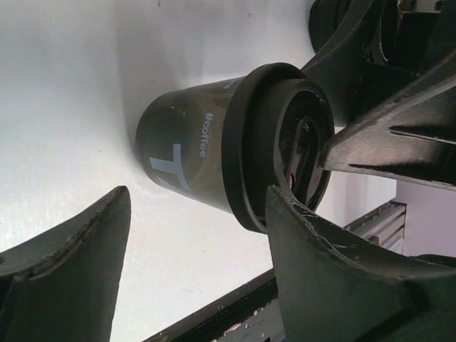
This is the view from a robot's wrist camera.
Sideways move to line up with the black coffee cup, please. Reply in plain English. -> The sideways correction needed to align the end effector with the black coffee cup is 16mm right.
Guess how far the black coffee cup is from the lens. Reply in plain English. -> The range from the camera to the black coffee cup is 153mm.
